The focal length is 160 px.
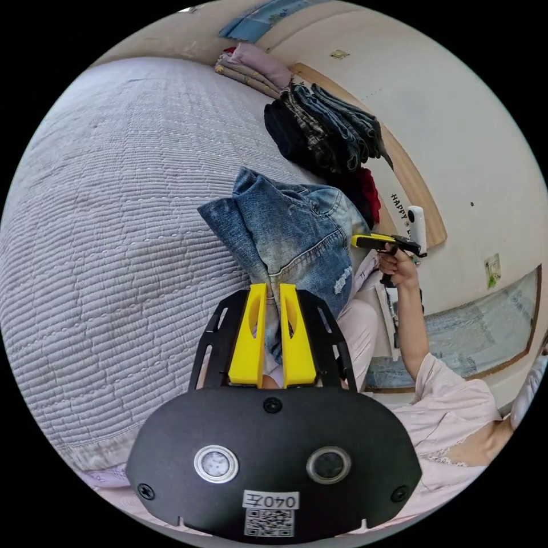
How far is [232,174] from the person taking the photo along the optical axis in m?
0.303

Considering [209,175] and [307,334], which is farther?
[209,175]

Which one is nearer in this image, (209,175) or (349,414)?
(349,414)

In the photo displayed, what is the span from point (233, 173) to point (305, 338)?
1.204ft

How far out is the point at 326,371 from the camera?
0.063 m

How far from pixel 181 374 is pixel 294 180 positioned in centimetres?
58.7

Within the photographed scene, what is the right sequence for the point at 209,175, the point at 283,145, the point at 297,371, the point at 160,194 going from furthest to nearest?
the point at 283,145 > the point at 209,175 > the point at 160,194 > the point at 297,371

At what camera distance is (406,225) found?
2.573ft

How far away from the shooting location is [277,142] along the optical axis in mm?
473

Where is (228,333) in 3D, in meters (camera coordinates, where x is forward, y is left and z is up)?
(0.079, 0.026, -0.028)

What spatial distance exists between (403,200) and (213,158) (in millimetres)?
1069

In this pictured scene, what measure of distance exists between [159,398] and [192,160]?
0.392 meters

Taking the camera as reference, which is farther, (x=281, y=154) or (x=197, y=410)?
(x=281, y=154)

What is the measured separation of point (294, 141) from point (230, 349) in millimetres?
654

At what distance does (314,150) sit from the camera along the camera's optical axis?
1.551 feet

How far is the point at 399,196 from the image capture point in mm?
756

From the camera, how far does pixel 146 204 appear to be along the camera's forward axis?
0.564 feet

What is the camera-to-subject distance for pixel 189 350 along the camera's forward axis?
0.171 metres

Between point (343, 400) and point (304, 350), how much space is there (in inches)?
1.22

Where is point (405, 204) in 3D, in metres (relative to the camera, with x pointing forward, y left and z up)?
(0.751, -0.803, 0.471)

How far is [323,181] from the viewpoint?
0.663 m

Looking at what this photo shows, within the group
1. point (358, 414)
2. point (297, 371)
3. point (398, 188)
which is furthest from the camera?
point (398, 188)

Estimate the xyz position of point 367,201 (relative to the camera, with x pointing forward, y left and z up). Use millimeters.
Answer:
(601, -400, 344)
